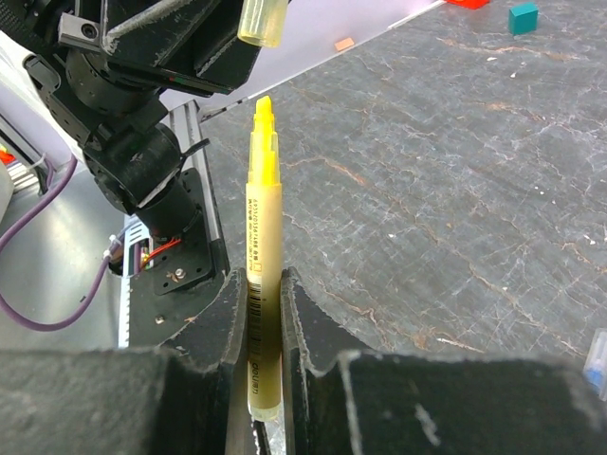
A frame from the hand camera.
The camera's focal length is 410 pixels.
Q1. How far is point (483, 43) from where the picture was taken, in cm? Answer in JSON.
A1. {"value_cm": 54.2}

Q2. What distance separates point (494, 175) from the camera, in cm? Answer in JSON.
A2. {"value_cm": 39.8}

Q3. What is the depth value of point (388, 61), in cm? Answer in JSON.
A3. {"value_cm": 58.7}

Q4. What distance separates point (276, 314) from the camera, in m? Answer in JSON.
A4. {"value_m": 0.127}

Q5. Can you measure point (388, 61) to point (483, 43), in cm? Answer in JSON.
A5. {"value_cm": 12.0}

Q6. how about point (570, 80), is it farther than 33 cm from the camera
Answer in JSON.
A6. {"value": true}

